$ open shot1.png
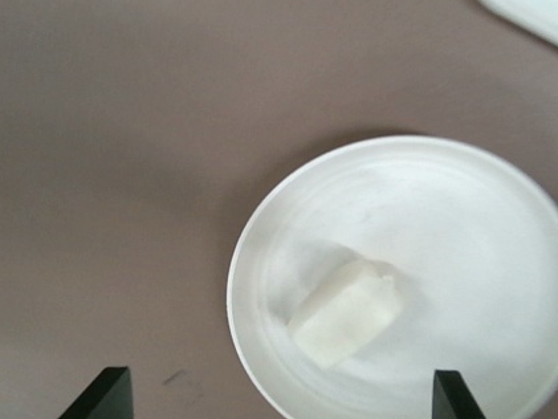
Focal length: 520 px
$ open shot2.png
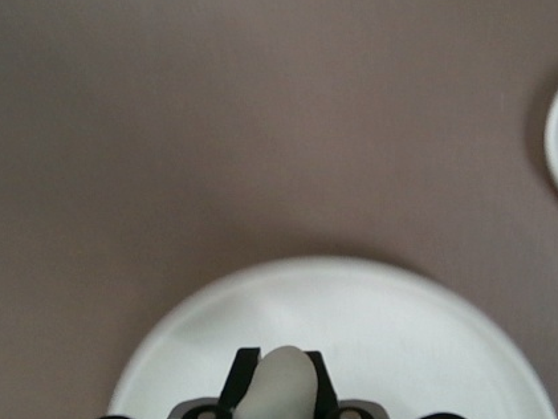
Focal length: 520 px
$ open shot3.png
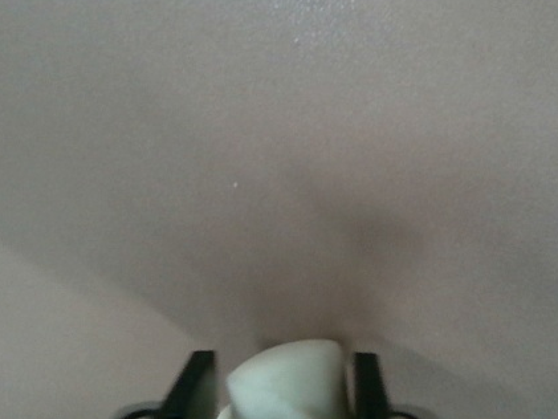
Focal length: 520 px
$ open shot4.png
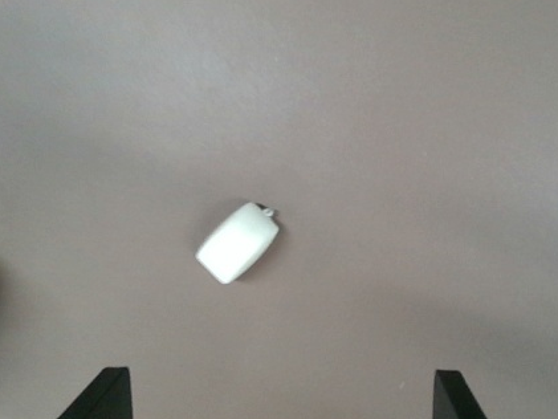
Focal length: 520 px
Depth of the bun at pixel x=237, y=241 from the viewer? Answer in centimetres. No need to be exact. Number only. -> 39
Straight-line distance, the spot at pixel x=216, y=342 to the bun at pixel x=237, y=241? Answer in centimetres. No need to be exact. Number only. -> 10
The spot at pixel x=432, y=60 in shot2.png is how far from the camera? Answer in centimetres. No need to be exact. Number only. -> 21
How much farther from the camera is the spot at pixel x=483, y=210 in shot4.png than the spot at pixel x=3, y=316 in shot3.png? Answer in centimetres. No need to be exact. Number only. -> 18
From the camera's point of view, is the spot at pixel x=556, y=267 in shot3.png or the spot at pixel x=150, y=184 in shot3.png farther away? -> spot at pixel x=150, y=184 in shot3.png
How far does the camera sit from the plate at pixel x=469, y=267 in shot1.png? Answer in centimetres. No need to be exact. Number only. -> 29
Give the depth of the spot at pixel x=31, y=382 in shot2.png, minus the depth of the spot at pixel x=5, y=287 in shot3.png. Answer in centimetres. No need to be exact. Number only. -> 5
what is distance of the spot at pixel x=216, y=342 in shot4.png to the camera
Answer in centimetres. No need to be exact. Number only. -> 43
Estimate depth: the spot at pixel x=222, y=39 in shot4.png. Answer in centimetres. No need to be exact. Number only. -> 40
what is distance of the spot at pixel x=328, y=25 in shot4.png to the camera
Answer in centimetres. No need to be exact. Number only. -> 39
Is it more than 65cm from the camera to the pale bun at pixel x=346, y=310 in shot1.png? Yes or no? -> no
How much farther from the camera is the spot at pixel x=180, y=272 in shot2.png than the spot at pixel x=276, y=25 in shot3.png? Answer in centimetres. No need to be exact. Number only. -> 9
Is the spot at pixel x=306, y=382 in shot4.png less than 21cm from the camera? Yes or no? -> no
